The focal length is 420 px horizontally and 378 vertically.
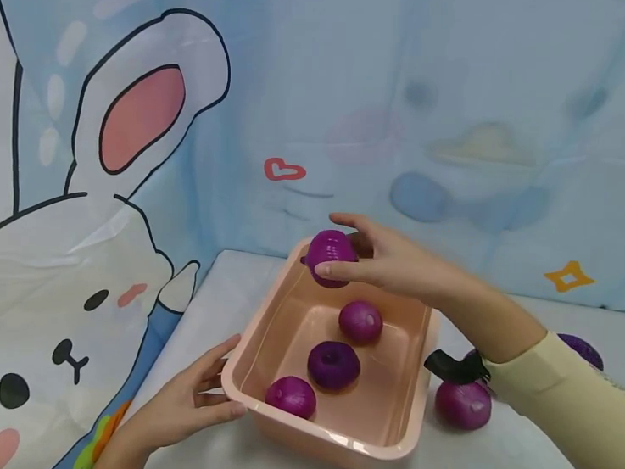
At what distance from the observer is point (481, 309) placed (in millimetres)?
388

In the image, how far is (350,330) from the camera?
2.261ft

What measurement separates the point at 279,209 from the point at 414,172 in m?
0.247

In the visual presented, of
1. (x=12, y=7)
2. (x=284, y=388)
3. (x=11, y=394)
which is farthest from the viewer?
(x=284, y=388)

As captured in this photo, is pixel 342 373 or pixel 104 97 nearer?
pixel 104 97

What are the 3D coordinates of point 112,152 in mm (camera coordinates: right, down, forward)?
(-251, -114, 491)

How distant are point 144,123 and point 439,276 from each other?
1.352 ft

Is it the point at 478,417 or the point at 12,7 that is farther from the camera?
the point at 478,417

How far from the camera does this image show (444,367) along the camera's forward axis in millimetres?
457

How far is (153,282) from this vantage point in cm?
65.4

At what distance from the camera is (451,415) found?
61.6 cm

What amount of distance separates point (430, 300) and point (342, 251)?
0.112 m

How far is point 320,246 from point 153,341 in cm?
39.8

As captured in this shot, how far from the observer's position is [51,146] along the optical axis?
0.393 m

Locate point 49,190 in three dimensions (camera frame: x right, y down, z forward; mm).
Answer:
(-271, -51, 394)

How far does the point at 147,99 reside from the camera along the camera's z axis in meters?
0.520

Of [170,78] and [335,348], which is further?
[335,348]

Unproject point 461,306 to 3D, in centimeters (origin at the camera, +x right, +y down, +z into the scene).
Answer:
(12.9, 7.0, 39.4)

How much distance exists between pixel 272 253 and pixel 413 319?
31.5 centimetres

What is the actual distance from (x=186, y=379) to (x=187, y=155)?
378 mm

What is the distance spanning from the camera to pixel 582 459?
381 millimetres

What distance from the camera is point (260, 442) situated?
0.599m

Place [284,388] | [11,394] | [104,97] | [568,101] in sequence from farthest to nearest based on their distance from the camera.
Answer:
1. [284,388]
2. [568,101]
3. [104,97]
4. [11,394]
